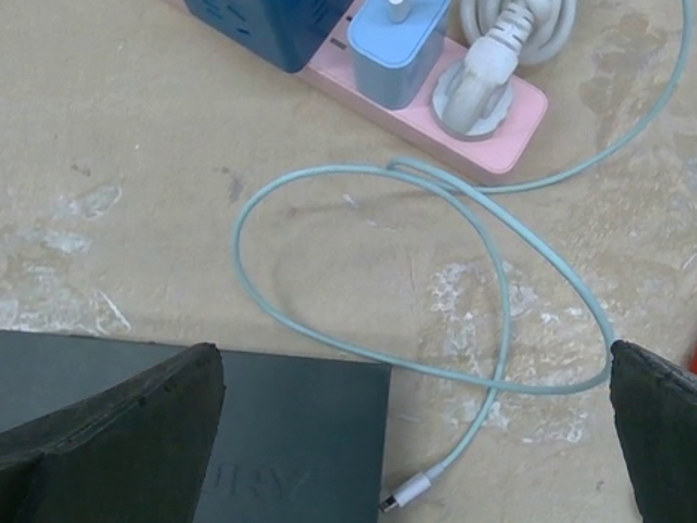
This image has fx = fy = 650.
**If the pink adapter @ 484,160 got shoved away from the blue block @ 270,2, would it move to the right from the camera's view?**
yes

**If this image were rotated 180 degrees, which side of the blue block @ 270,2 would the gripper be on, right or left?**
left

**Within the frame, could more equal-width items be lined up side by side to the right of the pink adapter than to its left?**
no

